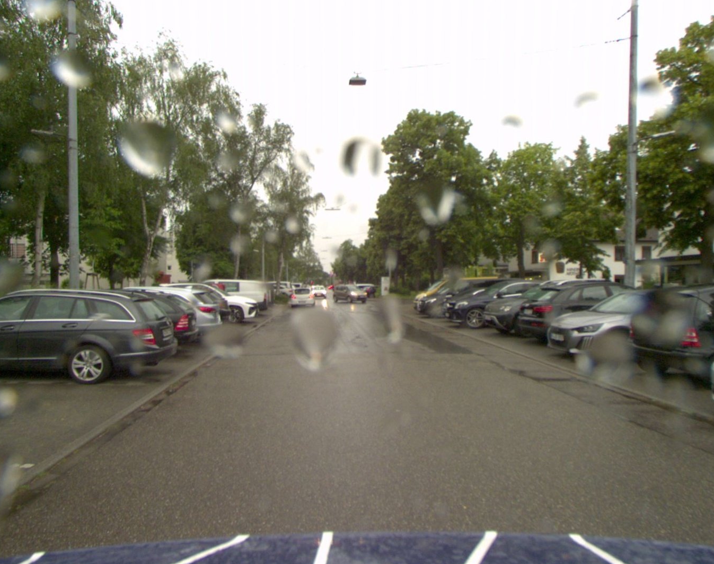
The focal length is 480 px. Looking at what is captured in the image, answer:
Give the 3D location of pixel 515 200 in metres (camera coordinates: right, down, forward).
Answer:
(10.86, -5.67, 34.47)

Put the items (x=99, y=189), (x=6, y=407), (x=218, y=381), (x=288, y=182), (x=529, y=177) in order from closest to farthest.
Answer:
(x=6, y=407) < (x=218, y=381) < (x=99, y=189) < (x=529, y=177) < (x=288, y=182)

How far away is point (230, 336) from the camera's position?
15.5m

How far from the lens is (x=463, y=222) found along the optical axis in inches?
1209

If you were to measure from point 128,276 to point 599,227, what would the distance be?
49358 millimetres

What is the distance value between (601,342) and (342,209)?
34.1 m

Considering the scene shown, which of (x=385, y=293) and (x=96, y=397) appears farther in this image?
(x=385, y=293)

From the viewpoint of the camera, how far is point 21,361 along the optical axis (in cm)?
707

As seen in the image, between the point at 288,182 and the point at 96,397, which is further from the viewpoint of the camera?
the point at 288,182

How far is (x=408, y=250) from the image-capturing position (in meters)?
51.8

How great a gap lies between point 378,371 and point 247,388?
2.67m

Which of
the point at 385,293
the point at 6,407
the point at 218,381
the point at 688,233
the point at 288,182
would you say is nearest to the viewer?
the point at 6,407

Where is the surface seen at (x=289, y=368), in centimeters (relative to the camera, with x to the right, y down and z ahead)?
(-142, 177, 980)

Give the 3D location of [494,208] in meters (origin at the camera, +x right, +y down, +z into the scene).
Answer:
(9.62, -5.21, 35.06)

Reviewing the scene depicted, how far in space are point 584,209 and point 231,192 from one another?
23.1 m

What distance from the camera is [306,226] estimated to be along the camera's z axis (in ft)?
129

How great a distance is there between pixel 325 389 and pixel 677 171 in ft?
50.7

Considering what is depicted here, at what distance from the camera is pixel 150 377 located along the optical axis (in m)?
8.60

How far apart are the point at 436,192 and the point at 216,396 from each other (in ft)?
85.4

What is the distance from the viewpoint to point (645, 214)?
18645 millimetres

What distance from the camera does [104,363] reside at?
720 cm

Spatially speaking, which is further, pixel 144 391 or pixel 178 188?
pixel 178 188

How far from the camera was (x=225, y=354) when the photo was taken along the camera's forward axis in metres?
11.8
